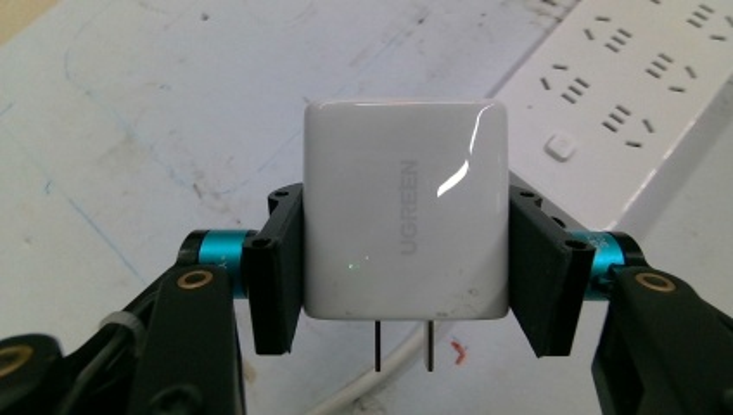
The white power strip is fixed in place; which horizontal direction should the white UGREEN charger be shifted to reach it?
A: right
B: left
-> A
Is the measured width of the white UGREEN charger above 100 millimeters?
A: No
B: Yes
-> A
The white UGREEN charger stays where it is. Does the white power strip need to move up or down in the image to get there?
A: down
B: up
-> A
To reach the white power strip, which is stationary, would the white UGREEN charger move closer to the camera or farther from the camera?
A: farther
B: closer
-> A
